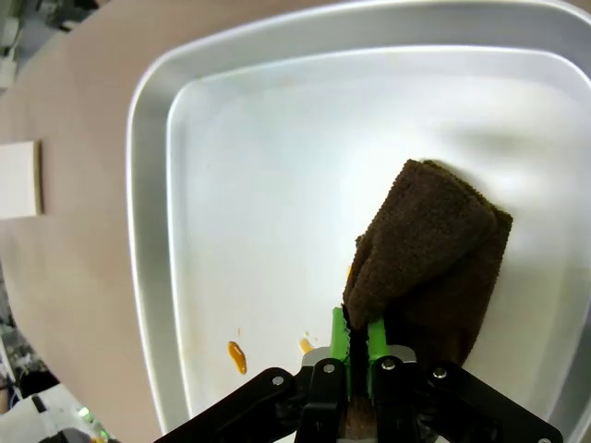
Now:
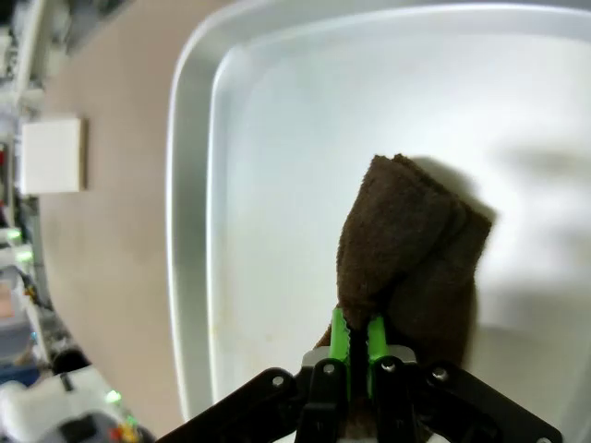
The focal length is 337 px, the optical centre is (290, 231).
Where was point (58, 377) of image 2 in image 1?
[30, 398]
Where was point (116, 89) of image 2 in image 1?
[70, 112]
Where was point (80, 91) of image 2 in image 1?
[33, 111]
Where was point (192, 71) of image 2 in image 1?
[148, 103]
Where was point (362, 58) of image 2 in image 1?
[316, 97]
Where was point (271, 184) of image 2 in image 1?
[231, 216]
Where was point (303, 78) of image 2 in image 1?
[258, 115]
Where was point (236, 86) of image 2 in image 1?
[193, 118]
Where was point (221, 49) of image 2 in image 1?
[176, 81]
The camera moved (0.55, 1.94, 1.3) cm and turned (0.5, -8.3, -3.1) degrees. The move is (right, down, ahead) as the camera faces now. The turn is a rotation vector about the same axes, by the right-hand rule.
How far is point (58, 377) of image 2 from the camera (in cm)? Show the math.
Match in image 1: (30, 398)
Lens distortion: too large to triangulate
Estimated depth ≈ 64.3 cm
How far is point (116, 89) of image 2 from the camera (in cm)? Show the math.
Match in image 1: (70, 112)
Lens distortion: too large to triangulate
Estimated depth ≈ 33.0 cm
